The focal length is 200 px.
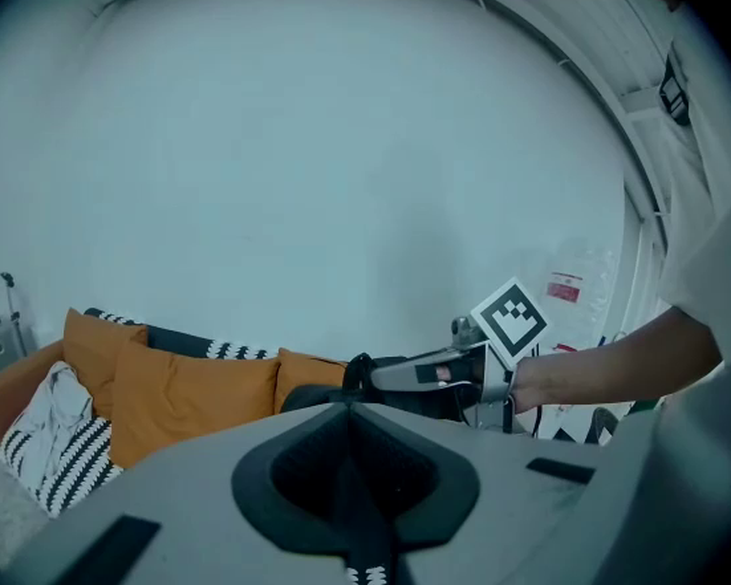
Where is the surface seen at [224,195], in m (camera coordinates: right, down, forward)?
(-0.479, -0.347, 0.571)

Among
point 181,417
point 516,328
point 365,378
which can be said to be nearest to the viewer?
point 516,328

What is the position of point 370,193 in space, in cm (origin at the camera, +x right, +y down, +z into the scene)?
(2.1, -34.5, 66.4)

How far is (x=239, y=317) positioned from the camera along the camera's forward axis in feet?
2.14

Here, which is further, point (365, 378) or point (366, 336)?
point (366, 336)

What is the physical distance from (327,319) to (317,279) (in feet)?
0.49

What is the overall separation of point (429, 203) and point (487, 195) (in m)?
0.28

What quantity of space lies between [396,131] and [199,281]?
0.91 meters

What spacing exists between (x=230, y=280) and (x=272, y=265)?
0.555ft

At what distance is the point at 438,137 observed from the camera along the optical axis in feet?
2.18

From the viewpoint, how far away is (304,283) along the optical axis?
678 mm

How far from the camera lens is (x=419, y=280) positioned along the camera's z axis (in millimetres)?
753

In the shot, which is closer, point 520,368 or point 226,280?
point 520,368

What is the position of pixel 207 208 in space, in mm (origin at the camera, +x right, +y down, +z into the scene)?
(-548, -308, 566)

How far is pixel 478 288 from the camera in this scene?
807 mm

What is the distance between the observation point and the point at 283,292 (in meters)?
0.67

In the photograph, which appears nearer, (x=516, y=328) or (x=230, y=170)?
(x=516, y=328)

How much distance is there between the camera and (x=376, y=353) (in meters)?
0.77

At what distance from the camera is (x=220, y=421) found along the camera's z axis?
412mm

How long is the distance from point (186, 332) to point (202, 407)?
37.1 cm

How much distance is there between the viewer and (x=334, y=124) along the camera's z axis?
0.59 meters

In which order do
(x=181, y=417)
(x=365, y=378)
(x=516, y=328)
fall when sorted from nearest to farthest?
(x=516, y=328)
(x=365, y=378)
(x=181, y=417)

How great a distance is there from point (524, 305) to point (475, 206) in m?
0.73
